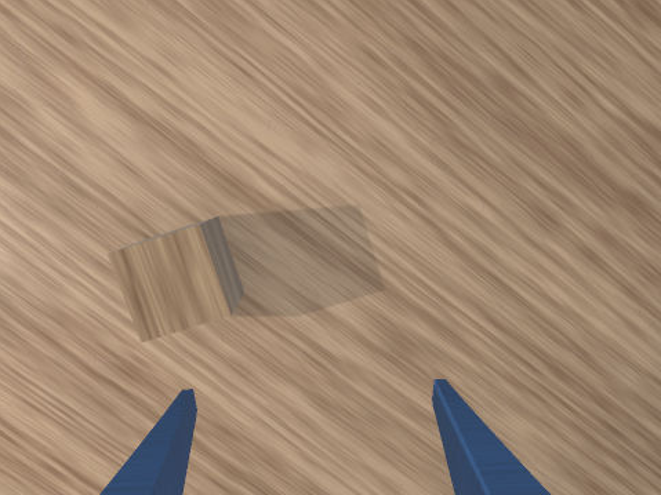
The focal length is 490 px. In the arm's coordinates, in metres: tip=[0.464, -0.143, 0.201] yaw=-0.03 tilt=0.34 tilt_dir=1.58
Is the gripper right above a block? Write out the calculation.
Block: pixel (178, 279)
Going straight down, the gripper lands at: (314, 262)
Gap right in the image ≈ -0.071 m
Gap up in the image ≈ 0.003 m
Image right, in the arm's axes = (cos(yaw), sin(yaw)) = (cos(-0.03), sin(-0.03)) = (1.000, -0.030)
Image up, in the arm's axes = (-sin(yaw), cos(yaw)) = (0.030, 1.000)
Move = gap right · image right + gap up · image up = -0.071 · (1.000, -0.030) + 0.003 · (0.030, 1.000) = (-0.071, 0.005) m
Goal = tip + move = (0.464, -0.143) + (-0.071, 0.005) = (0.393, -0.138) m
Distance to move = √((-0.071)² + 0.005²) = 0.071 m
Lined up (within 0.02 m)? 0.071 ≥ 0.02, so no
